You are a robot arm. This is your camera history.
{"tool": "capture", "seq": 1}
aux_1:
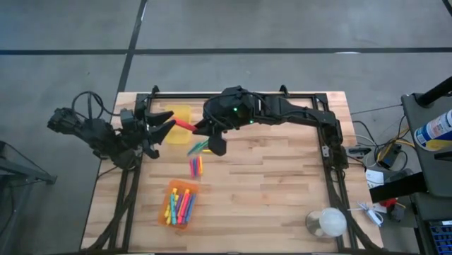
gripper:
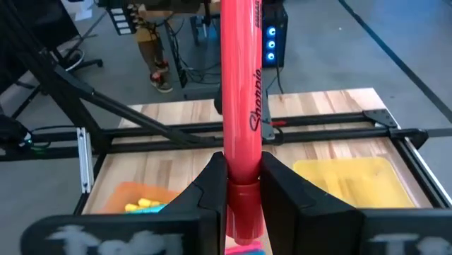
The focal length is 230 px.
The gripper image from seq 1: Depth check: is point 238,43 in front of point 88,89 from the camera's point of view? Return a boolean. True
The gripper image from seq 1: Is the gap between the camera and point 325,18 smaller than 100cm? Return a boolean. False
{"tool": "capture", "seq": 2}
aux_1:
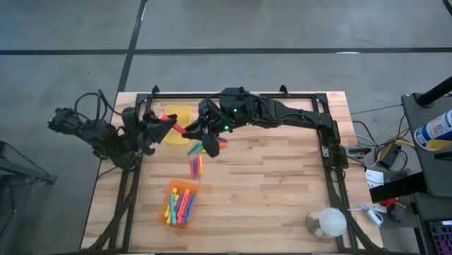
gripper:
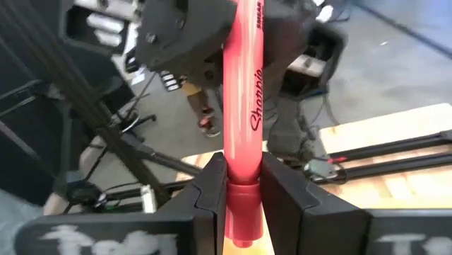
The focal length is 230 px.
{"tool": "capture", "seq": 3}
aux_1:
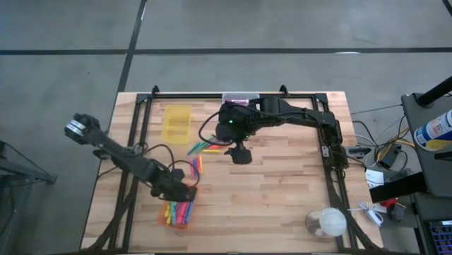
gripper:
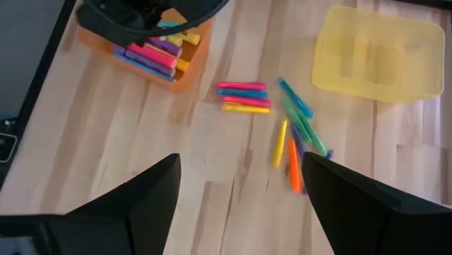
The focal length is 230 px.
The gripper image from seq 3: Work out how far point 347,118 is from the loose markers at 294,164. 12.8cm.
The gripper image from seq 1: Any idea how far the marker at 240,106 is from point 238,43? 2.5cm.
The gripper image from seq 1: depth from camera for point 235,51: 9.2cm.
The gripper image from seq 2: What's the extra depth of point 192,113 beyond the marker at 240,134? 255.2cm.
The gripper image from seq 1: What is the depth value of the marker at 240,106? 9.4cm.
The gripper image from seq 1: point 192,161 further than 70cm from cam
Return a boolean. False
